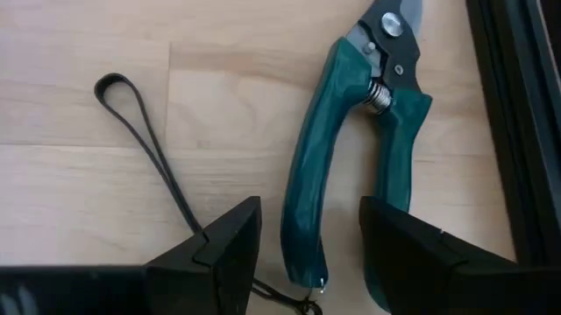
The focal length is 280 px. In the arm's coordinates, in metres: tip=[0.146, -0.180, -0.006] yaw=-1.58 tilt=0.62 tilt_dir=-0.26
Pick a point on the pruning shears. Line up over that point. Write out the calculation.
Pruning shears: at (319, 144)
Spot straight below the gripper: (309, 207)
Gap right in the image ≈ 0.001 m
Gap up in the image ≈ 0.022 m
Image right, in the arm's axes = (cos(yaw), sin(yaw)) = (cos(-1.58), sin(-1.58)) = (-0.009, -1.000)
Image up, in the arm's axes = (-sin(yaw), cos(yaw)) = (1.000, -0.009)
Move = gap right * image right + gap up * image up = 0.001 * (-0.009, -1.000) + 0.022 * (1.000, -0.009) = (0.022, -0.001) m
Goal = tip + move = (0.146, -0.180) + (0.022, -0.001) = (0.168, -0.181) m
Length of the move = sqrt(0.022^2 + (-0.001)^2) = 0.022 m
Already lined up (within 0.02 m)? 0.022 >= 0.02, so no
